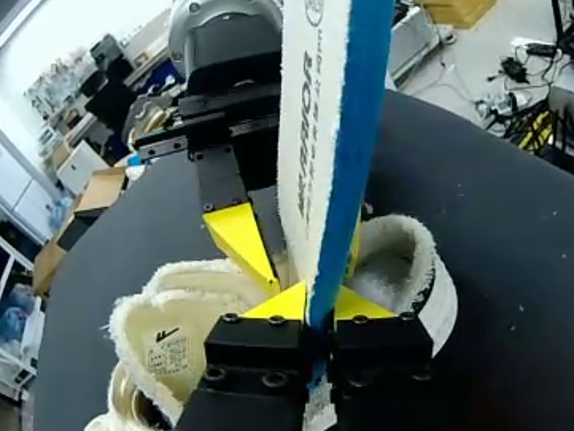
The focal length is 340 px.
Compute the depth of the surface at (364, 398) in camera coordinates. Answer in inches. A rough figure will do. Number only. 3
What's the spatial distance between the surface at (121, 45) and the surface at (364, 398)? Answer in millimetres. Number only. 4846
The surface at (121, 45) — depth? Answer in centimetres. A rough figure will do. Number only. 371
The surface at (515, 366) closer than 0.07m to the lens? no
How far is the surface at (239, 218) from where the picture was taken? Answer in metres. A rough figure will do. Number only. 0.14
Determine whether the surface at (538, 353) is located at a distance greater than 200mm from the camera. no
